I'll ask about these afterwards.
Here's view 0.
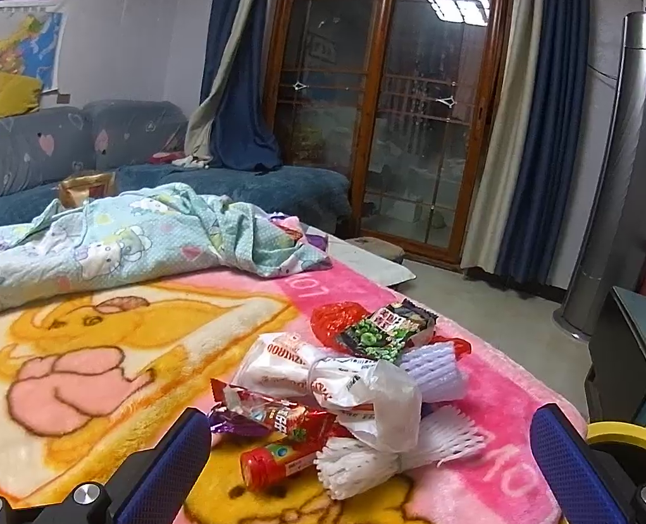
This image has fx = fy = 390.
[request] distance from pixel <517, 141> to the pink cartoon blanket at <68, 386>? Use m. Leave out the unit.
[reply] 2.18
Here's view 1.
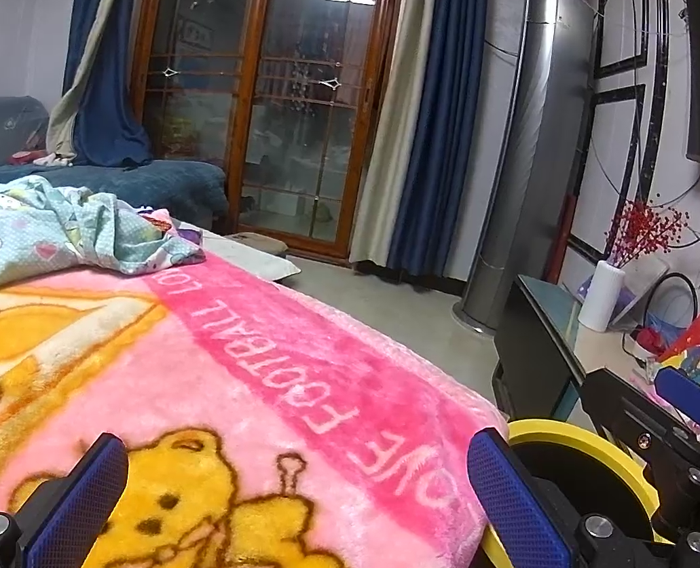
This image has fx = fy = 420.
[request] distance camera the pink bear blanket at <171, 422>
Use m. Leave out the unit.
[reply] 0.28
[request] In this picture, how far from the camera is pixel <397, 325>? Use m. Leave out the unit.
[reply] 1.90
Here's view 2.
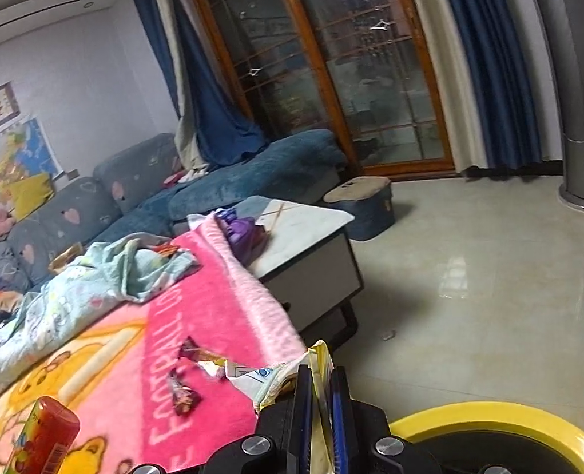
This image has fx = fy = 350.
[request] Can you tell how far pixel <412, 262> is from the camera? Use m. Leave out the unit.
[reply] 1.40
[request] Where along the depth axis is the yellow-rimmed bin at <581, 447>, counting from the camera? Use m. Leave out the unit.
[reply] 0.16
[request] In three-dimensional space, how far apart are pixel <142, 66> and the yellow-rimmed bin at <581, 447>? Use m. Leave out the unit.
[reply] 3.87
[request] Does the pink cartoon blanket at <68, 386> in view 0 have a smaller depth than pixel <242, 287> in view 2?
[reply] yep
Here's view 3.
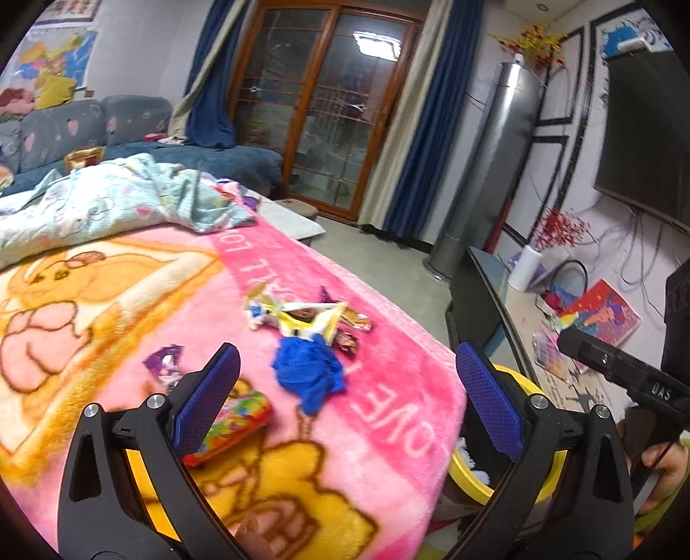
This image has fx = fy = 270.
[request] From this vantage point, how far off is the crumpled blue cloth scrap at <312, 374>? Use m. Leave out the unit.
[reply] 0.22
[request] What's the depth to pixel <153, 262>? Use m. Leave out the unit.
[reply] 0.32
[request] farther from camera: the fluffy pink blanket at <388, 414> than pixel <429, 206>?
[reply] nope
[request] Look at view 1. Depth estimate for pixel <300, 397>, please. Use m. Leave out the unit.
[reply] 0.35
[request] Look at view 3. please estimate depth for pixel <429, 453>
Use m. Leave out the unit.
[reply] 0.19
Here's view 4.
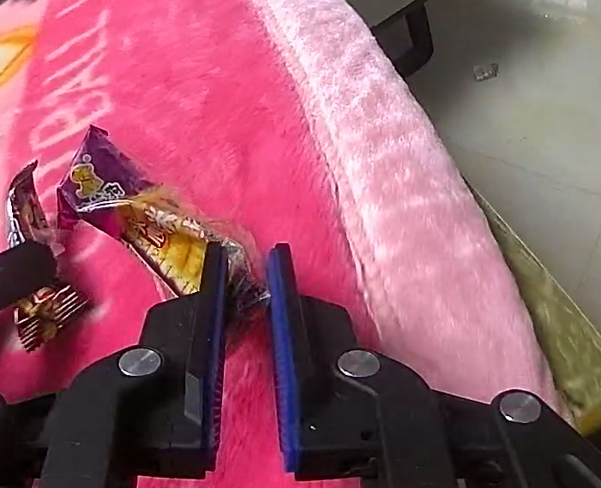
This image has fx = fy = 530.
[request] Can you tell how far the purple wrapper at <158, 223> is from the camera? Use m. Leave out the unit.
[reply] 0.14
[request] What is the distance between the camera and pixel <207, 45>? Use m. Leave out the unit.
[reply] 0.25
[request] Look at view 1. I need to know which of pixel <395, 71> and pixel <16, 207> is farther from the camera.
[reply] pixel <395, 71>
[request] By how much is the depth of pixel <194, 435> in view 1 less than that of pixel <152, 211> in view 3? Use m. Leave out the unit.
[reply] 0.11
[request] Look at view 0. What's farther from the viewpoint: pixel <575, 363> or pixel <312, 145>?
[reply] pixel <312, 145>
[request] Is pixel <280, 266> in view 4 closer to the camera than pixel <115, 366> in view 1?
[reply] yep
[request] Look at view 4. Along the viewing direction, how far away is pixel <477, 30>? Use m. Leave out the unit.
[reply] 0.97
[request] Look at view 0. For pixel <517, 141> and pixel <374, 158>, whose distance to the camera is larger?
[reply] pixel <374, 158>
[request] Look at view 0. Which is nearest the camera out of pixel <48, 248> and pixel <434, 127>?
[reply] pixel <48, 248>
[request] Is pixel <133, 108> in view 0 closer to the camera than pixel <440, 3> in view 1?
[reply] nope
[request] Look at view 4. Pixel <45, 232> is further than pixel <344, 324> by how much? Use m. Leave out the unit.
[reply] 0.10
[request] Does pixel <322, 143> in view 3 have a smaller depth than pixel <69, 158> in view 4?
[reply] nope
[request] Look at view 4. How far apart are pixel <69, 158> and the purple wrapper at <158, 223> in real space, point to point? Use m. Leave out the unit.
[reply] 0.13
